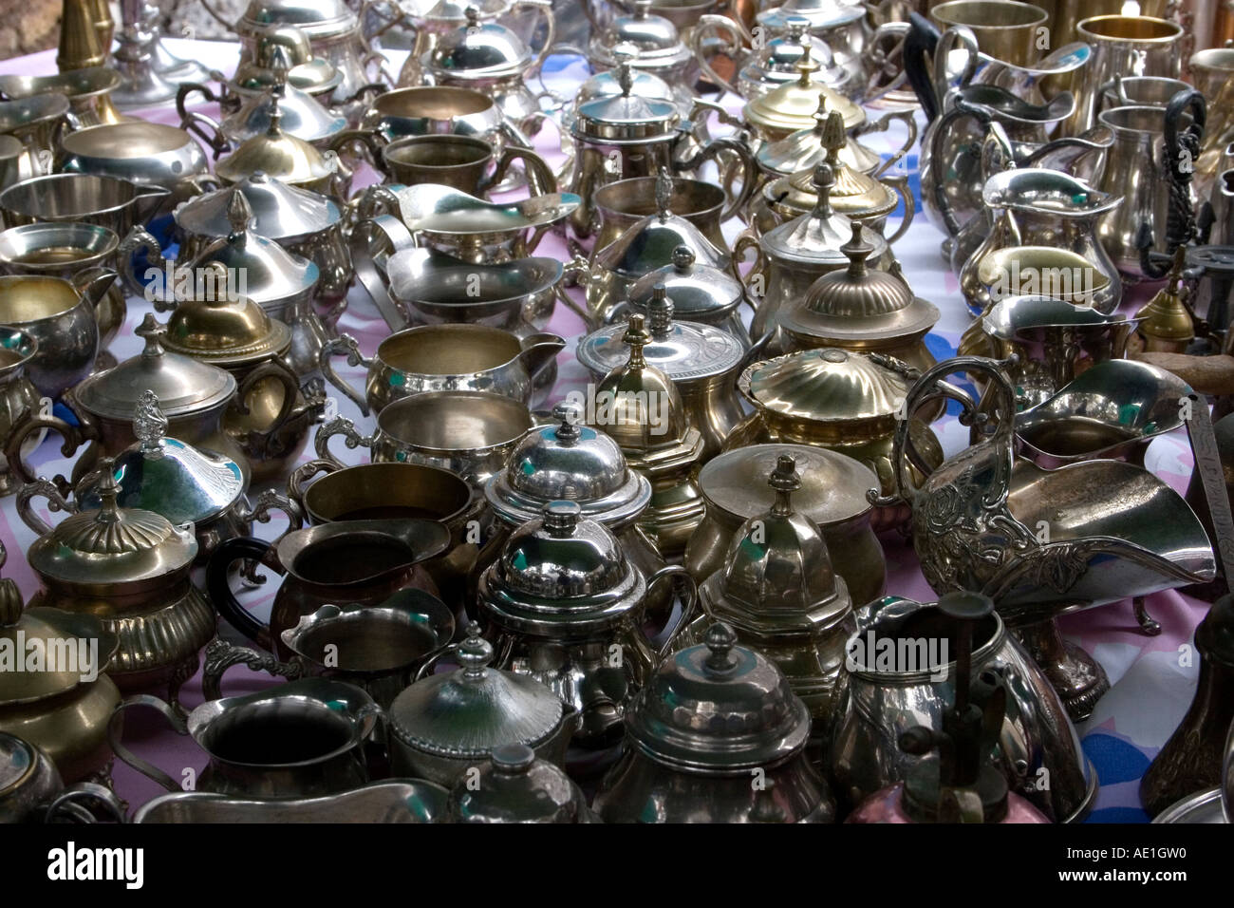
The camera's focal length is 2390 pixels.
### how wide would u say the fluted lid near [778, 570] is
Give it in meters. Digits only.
0.08

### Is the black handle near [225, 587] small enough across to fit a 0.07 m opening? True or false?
true

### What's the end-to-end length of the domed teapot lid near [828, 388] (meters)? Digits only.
0.09

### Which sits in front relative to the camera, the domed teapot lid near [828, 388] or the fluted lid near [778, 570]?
fluted lid

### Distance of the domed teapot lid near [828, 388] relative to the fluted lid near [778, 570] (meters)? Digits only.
0.21

